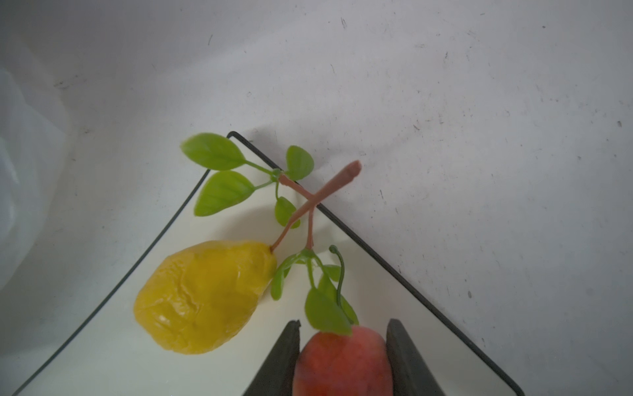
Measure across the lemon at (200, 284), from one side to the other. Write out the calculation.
Physical size ≈ 4.9 cm
Edge pixels: (167, 257), (246, 322)
Size in pixels = √((246 - 167)² + (322 - 257)²) = 102 px
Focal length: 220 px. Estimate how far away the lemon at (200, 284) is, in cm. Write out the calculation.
Distance = focal length × physical size / size in pixels = 220 × 4.9 / 102 = 10.6 cm
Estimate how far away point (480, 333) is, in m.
0.124
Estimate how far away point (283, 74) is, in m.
0.178
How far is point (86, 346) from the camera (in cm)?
16.0
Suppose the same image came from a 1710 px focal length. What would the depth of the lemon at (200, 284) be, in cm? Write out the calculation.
Distance = focal length × physical size / size in pixels = 1710 × 4.9 / 102 = 82.1 cm
